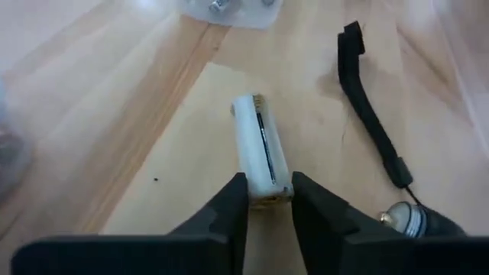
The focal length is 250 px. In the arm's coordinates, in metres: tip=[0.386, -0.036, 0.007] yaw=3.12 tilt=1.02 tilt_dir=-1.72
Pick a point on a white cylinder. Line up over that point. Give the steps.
White cylinder: at (258, 145)
Where the gripper would land: (269, 183)
Gap right in the image: about -0.008 m
Gap up in the image: about 0.012 m
Image right, in the arm's axes = (cos(yaw), sin(yaw)) = (cos(3.12), sin(3.12)) = (-1.000, 0.022)
Image up, in the arm's axes = (-sin(yaw), cos(yaw)) = (-0.022, -1.000)
Move = gap right * image right + gap up * image up = -0.008 * (-1.000, 0.022) + 0.012 * (-0.022, -1.000) = (0.008, -0.012) m
Goal = tip + move = (0.386, -0.036) + (0.008, -0.012) = (0.394, -0.048) m
Length of the move = sqrt(0.008^2 + (-0.012)^2) = 0.014 m
Lined up before the move (within 0.02 m)? 0.014 < 0.02, so yes
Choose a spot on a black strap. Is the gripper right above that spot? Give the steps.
Black strap: at (367, 107)
Where the gripper would land: (269, 183)
Gap right in the image: about 0.064 m
Gap up in the image: about 0.057 m
Image right, in the arm's axes = (cos(yaw), sin(yaw)) = (cos(3.12), sin(3.12)) = (-1.000, 0.022)
Image up, in the arm's axes = (-sin(yaw), cos(yaw)) = (-0.022, -1.000)
Move = gap right * image right + gap up * image up = 0.064 * (-1.000, 0.022) + 0.057 * (-0.022, -1.000) = (-0.065, -0.056) m
Goal = tip + move = (0.386, -0.036) + (-0.065, -0.056) = (0.321, -0.092) m
Length of the move = sqrt((-0.065)^2 + (-0.056)^2) = 0.086 m
Lined up (within 0.02 m)? 0.086 >= 0.02, so no
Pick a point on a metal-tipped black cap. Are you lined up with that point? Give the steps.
Metal-tipped black cap: at (409, 220)
Where the gripper would land: (269, 183)
Gap right in the image: about 0.052 m
Gap up in the image: about -0.017 m
Image right, in the arm's axes = (cos(yaw), sin(yaw)) = (cos(3.12), sin(3.12)) = (-1.000, 0.022)
Image up, in the arm's axes = (-sin(yaw), cos(yaw)) = (-0.022, -1.000)
Move = gap right * image right + gap up * image up = 0.052 * (-1.000, 0.022) + (-0.017) * (-0.022, -1.000) = (-0.052, 0.018) m
Goal = tip + move = (0.386, -0.036) + (-0.052, 0.018) = (0.334, -0.018) m
Length of the move = sqrt((-0.052)^2 + 0.018^2) = 0.055 m
Lined up (within 0.02 m)? 0.055 >= 0.02, so no
